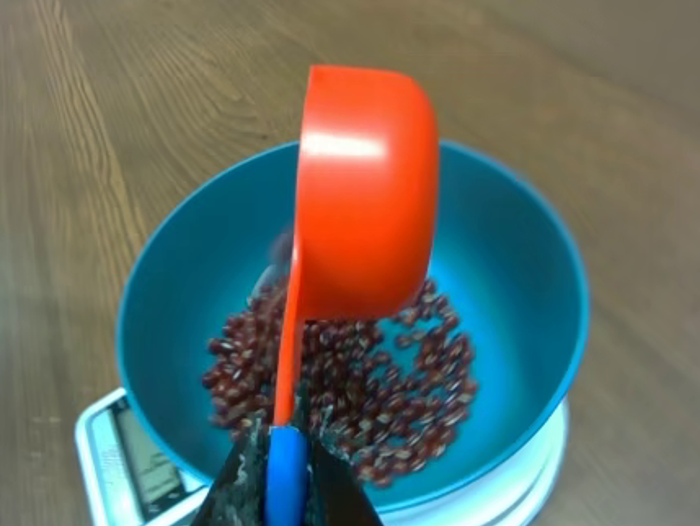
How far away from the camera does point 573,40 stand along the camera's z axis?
1.525 ft

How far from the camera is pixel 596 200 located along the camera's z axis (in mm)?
349

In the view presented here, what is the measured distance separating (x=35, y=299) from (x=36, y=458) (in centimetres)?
11.8

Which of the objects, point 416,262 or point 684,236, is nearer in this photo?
point 416,262

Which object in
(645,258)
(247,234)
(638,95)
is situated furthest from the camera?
(638,95)

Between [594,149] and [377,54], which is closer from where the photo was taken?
[594,149]

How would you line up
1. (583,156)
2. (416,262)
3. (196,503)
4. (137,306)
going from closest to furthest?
(416,262)
(137,306)
(196,503)
(583,156)

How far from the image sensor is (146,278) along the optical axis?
0.210m

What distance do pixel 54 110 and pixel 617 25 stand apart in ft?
1.673

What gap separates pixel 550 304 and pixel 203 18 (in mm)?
549

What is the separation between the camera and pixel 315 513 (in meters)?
0.065

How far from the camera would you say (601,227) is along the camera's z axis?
1.097 ft

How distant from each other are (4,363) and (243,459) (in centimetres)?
30.7

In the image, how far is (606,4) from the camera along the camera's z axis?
1.480 feet

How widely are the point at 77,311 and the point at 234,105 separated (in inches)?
9.11

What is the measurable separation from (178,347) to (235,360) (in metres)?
0.028

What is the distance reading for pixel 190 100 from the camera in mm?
481

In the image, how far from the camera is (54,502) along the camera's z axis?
25.0 centimetres

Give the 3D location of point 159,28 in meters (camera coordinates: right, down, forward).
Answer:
(-0.221, -0.270, 0.591)

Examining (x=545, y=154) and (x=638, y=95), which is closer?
(x=545, y=154)

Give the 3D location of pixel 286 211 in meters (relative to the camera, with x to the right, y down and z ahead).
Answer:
(-0.032, -0.026, 0.263)

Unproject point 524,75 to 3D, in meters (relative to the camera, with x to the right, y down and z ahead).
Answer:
(0.142, -0.153, 0.448)

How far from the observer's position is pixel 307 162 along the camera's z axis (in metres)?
0.113
